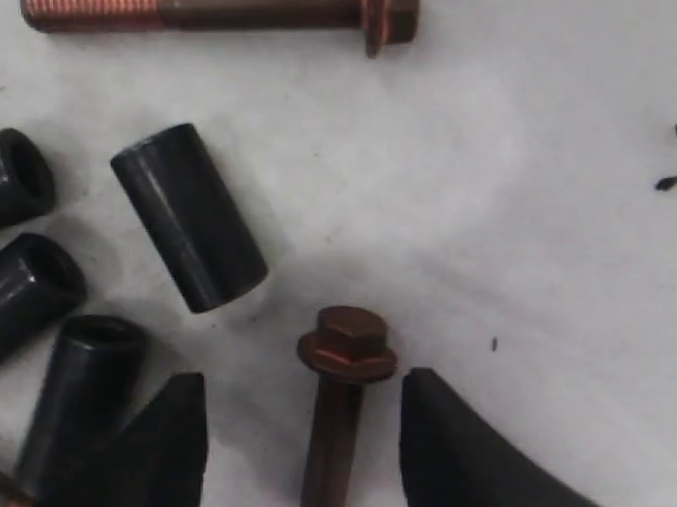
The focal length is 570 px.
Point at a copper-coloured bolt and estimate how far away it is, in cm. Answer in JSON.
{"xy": [337, 428], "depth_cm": 12.6}
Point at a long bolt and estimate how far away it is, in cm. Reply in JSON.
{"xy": [218, 4], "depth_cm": 11.2}
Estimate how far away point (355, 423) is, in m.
0.127
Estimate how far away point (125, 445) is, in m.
0.088
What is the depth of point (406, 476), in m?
0.115
